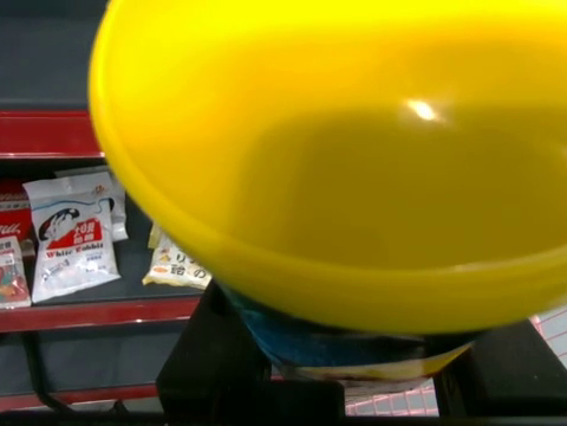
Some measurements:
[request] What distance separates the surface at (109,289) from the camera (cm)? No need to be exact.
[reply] 68
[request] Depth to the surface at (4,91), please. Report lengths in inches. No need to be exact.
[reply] 13
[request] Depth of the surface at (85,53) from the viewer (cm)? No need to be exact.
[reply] 37
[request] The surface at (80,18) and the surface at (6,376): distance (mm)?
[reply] 949
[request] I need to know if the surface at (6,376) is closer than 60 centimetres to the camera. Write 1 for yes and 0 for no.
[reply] 0
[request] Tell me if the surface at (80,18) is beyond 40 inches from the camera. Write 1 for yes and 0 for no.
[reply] 0
